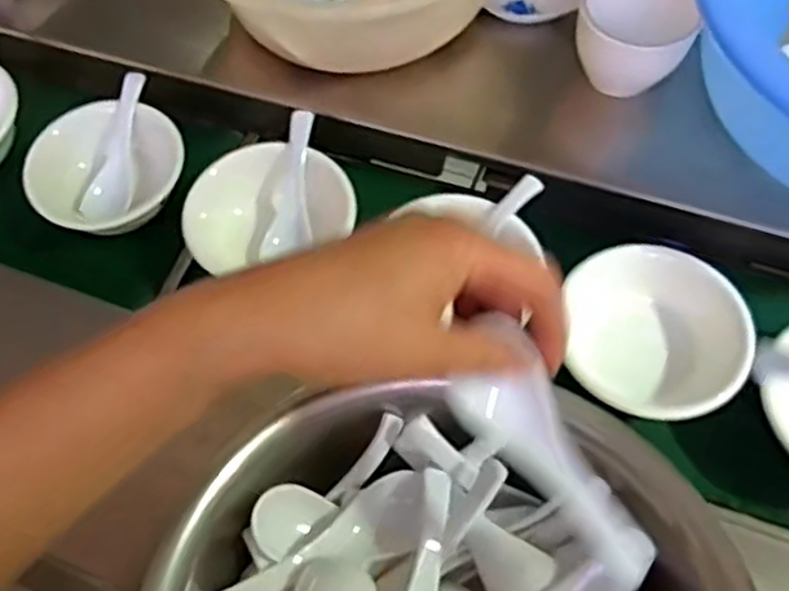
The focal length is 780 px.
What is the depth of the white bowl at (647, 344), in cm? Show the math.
Opposite edges: (568, 333), (756, 333)
True span ≈ 11.8 cm
Span in pixels = 756 - 568 = 188 px
Depth = focal length * true span / span in pixels = 780 * 11.8 / 188 = 49.0 cm
